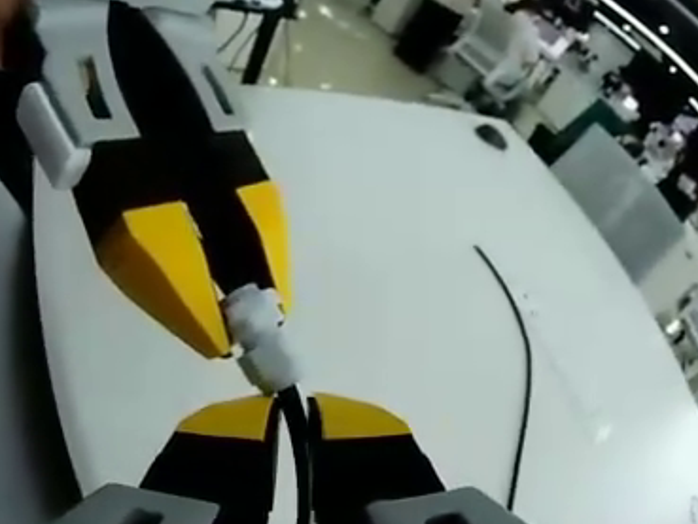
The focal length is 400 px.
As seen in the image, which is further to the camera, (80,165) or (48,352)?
(48,352)

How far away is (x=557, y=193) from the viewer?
978 mm

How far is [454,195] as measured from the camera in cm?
67.3

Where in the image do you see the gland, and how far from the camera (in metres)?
(258, 333), 0.112 metres

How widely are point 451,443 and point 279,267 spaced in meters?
0.34

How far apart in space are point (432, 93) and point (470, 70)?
378mm

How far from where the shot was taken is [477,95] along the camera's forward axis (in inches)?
113.63

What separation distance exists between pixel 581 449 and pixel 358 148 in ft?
1.91

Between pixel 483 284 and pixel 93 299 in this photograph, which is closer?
pixel 93 299

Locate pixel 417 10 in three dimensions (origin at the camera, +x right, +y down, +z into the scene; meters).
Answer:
(0.698, -2.185, 3.026)

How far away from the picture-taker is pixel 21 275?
265 millimetres

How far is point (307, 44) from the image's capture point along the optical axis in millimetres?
2676

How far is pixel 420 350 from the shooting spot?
0.43 meters

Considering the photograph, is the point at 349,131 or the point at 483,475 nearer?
the point at 483,475

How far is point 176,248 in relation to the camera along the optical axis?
101 mm

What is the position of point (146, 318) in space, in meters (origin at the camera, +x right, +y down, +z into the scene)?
(-0.167, 0.053, 0.305)

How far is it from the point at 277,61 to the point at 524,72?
77.63 inches

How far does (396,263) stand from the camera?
1.634 ft
